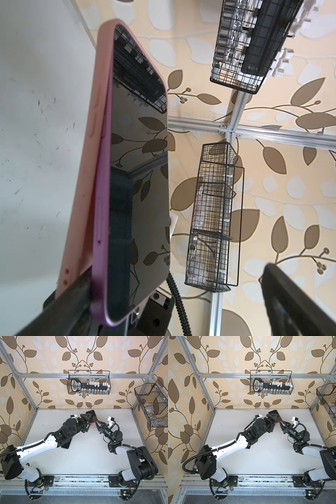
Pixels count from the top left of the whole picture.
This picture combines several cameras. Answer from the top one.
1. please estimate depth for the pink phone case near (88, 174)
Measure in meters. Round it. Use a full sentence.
Relative to the camera, the pink phone case near (88, 174) sits at a depth of 0.09 meters.
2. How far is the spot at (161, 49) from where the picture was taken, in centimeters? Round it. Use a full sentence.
The range from the camera to the spot at (161, 49) is 50 centimeters.
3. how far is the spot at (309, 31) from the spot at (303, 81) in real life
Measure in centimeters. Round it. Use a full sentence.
distance from the spot at (303, 81) to the spot at (309, 31) is roughly 14 centimeters
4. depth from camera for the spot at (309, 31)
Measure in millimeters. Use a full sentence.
Relative to the camera, the spot at (309, 31) sits at a depth of 371 millimeters.
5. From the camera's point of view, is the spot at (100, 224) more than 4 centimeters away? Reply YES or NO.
YES
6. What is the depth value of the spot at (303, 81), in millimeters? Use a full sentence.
In camera coordinates, the spot at (303, 81) has a depth of 478 millimeters.
